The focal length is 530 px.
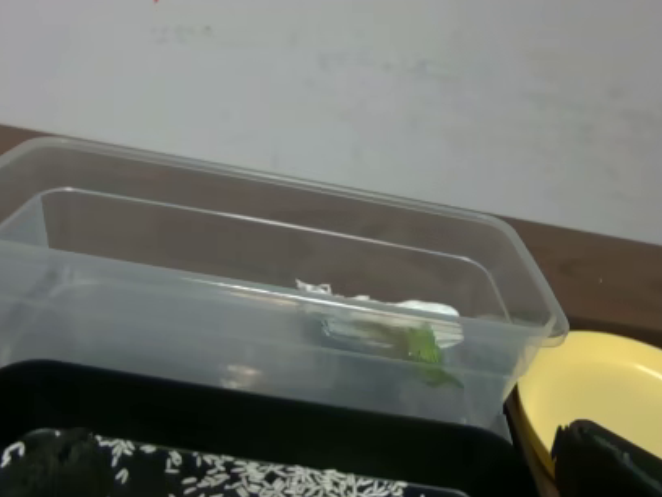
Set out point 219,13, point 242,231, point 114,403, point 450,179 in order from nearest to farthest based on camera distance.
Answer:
point 114,403 → point 242,231 → point 219,13 → point 450,179

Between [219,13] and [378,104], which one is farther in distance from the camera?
[378,104]

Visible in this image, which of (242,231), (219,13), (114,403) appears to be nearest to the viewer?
(114,403)

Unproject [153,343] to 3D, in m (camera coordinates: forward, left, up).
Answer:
(0.257, 0.087, -0.047)

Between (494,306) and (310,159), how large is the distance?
1.059 ft

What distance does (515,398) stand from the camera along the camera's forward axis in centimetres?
33.4

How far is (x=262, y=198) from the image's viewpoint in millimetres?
351

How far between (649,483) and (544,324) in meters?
0.207

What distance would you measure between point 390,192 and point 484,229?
0.897 ft

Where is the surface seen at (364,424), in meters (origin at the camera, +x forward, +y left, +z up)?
(0.263, -0.017, -0.089)

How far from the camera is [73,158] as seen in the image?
1.091 feet

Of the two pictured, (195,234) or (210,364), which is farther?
(195,234)

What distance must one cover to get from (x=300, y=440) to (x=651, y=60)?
0.517 metres

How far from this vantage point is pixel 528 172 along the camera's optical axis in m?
0.595

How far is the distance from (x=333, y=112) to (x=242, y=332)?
37.0 cm

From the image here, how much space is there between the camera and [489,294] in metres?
0.338

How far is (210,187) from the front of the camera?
1.140 ft

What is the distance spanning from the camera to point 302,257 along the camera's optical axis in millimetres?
370

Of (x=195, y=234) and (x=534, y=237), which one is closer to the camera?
(x=195, y=234)

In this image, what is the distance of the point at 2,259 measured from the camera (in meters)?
0.227

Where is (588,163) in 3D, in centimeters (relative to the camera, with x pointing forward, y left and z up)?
(58.8, -28.5, 9.4)

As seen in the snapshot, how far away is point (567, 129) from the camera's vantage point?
1.871 feet

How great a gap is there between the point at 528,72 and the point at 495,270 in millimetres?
297
